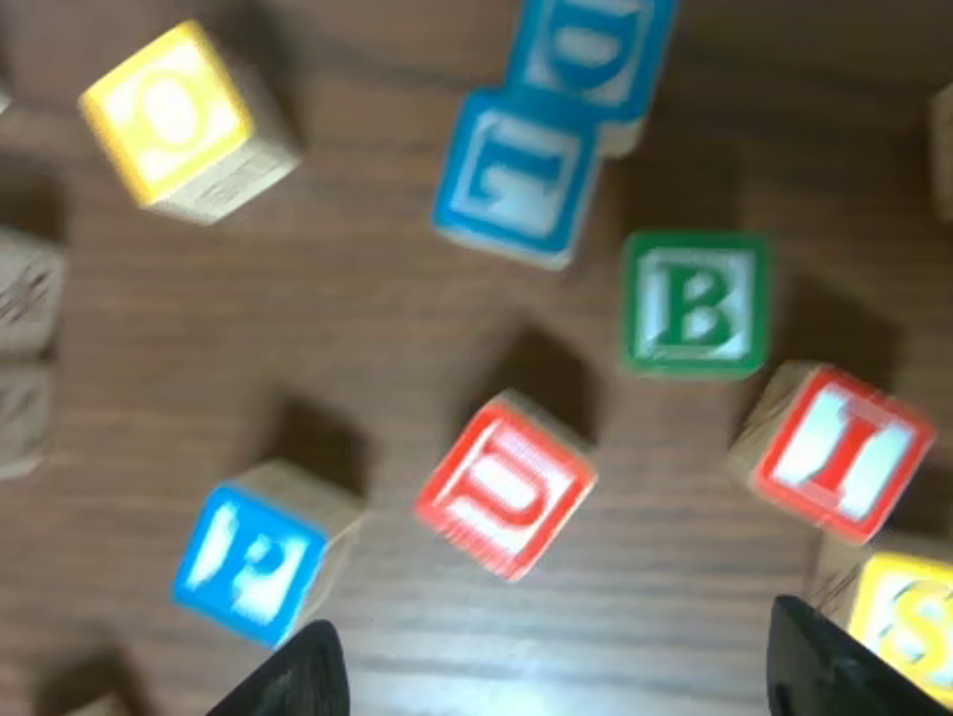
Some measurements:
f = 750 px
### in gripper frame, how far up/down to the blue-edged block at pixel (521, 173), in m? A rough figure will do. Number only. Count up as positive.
0.05

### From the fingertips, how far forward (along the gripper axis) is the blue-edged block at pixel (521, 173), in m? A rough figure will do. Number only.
0.09

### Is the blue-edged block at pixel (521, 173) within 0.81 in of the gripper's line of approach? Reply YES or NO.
NO

